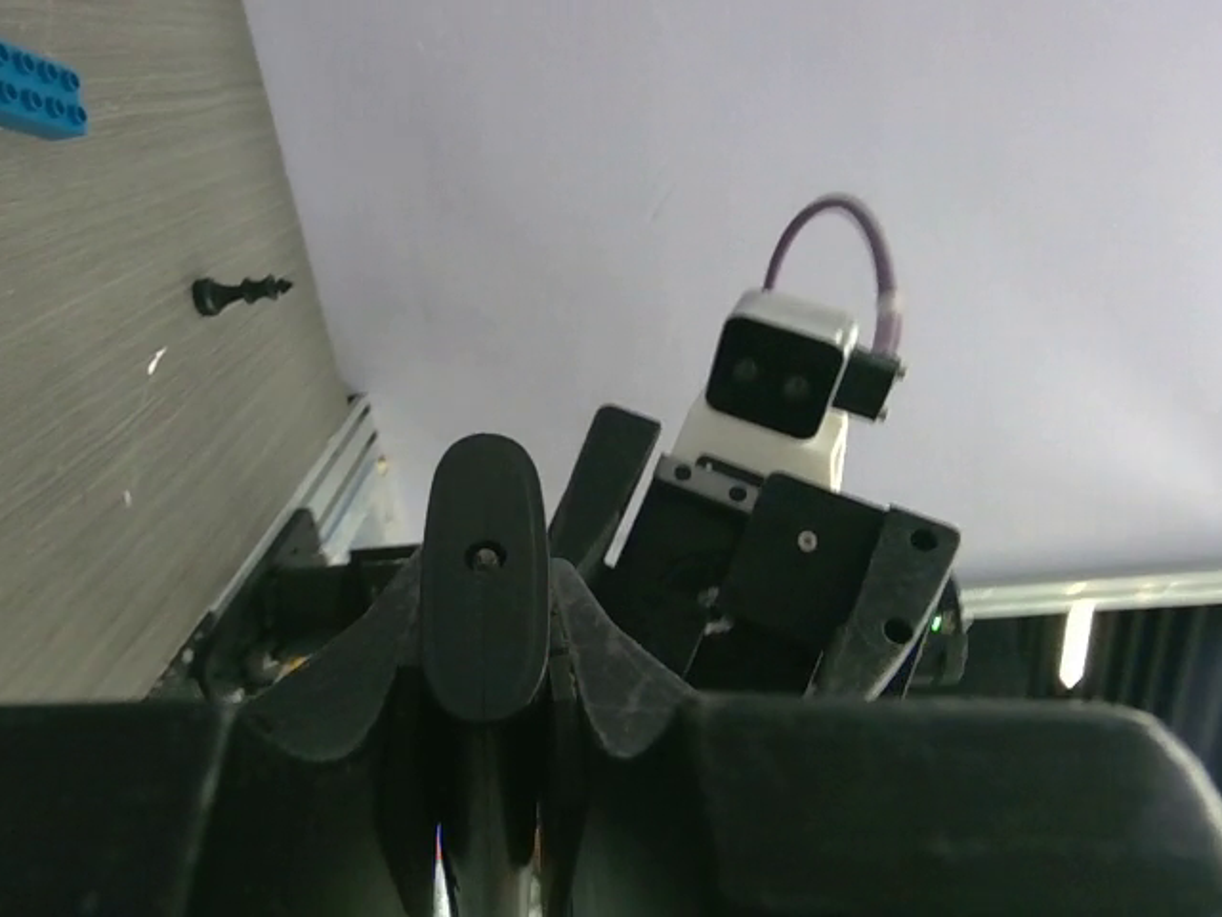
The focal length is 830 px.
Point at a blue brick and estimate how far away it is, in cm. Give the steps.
Location: (14, 90)
Edges: (2, 127), (23, 50)
Span in the image = √((23 - 2)² + (127 - 50)²) = 80 px
True span ≈ 3.6 cm
Depth = focal length · true span / span in the image = 830 · 3.6 / 80 = 37.4 cm
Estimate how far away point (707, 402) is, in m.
0.28
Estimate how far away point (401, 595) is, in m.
0.11
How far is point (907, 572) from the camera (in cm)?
24.2
